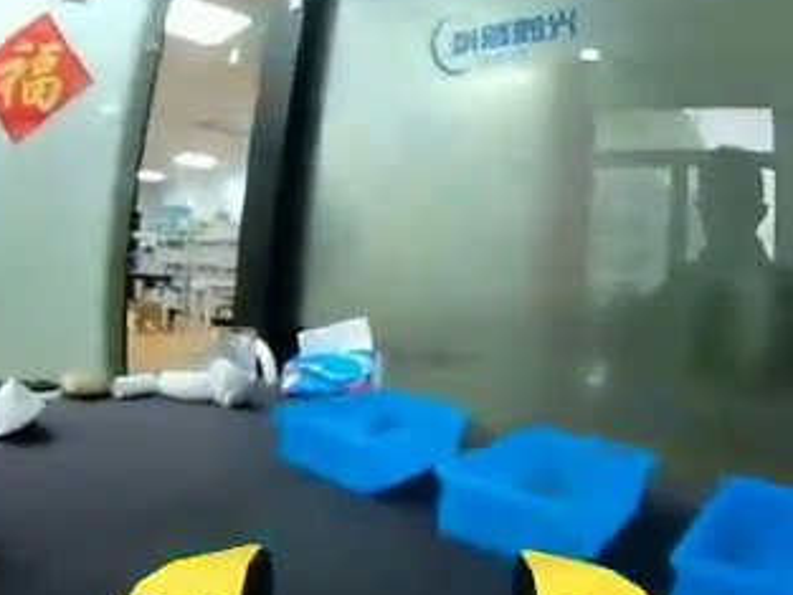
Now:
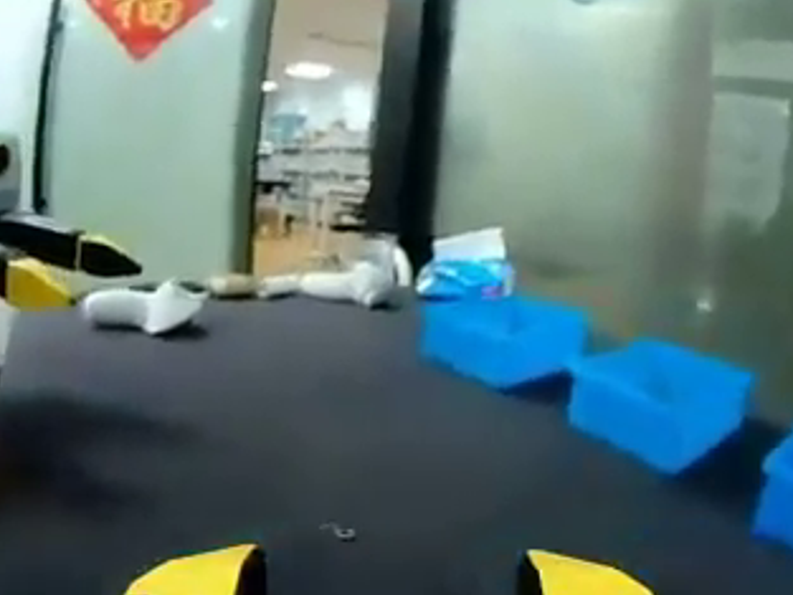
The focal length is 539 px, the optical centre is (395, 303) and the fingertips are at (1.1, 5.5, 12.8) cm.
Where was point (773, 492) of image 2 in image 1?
[686, 588]
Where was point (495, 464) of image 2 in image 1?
[356, 588]
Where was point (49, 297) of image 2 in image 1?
out of view
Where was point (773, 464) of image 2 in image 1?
[683, 555]
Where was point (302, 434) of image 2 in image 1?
[139, 557]
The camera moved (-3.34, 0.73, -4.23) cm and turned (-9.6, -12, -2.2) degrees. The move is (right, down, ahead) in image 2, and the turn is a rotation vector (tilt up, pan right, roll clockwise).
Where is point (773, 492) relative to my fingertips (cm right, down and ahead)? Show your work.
Same point in image 1: (686, 588)
Lens distortion: too large to triangulate
Depth ~ 25.0 cm
Right of the camera ~ 22.8 cm
Down from the camera ~ 11.4 cm
From the fingertips = (right, down, depth) - fingertips = (22.8, 11.4, 25.0) - (1.1, 5.5, 12.8) = (21.7, 5.9, 12.2) cm
Between the fingers? no
